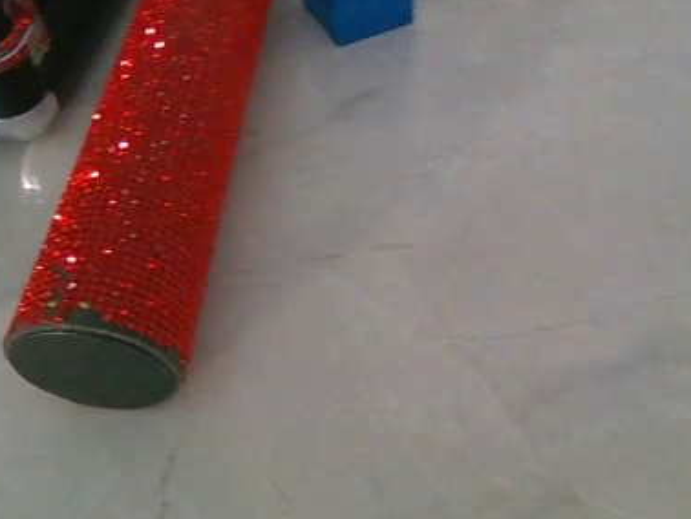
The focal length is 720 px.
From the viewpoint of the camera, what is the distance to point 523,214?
208 mm

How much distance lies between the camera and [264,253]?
0.676 ft

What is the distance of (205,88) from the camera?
0.657 feet

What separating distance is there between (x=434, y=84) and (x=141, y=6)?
0.095m

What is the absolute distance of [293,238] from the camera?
0.685 feet

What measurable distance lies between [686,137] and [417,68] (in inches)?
3.67

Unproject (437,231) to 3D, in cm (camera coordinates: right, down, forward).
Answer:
(2.7, -0.8, 20.7)

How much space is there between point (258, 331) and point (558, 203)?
0.095 meters

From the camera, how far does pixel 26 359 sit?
0.161 metres

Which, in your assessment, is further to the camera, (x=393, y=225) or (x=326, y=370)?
(x=393, y=225)

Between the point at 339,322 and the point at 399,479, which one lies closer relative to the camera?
the point at 399,479

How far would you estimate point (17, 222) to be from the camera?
0.220 meters

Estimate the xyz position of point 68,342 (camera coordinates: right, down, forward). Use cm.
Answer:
(-5.8, 1.8, 15.5)

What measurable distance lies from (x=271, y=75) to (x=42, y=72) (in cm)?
7.2

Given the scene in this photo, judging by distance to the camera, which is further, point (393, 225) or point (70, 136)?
point (70, 136)

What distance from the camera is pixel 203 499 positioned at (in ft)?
0.530

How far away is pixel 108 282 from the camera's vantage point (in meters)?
0.160
